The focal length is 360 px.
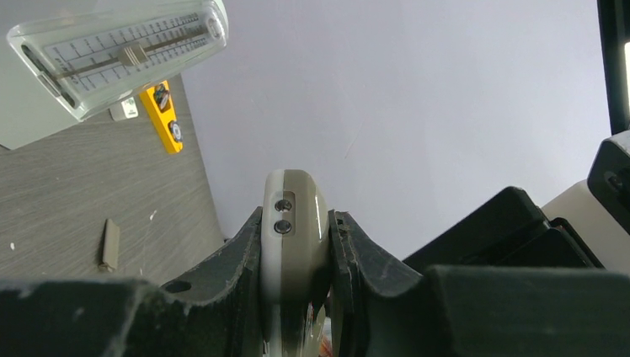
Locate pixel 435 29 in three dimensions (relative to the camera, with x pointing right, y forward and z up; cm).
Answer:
(26.5, 79.0, 32.8)

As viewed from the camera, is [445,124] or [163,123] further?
[445,124]

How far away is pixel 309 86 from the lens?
80.7 centimetres

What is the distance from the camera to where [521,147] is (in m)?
0.835

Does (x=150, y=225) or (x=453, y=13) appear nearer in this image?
(x=150, y=225)

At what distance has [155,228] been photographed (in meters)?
0.514

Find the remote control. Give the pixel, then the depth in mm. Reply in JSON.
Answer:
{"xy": [299, 199], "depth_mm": 117}

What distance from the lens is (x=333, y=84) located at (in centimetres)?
80.7

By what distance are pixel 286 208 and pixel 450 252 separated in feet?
0.367

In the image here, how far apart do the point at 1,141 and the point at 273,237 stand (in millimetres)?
298

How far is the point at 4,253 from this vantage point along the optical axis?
27.3 centimetres

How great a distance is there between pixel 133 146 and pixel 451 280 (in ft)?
1.757

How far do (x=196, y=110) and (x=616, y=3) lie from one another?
7.830 ft

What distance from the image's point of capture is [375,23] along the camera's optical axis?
0.788 m

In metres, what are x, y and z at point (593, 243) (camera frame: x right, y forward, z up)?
(0.139, 0.181, -0.032)

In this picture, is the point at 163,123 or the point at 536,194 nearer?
the point at 163,123

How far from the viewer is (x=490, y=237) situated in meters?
0.182

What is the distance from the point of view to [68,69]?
269 mm
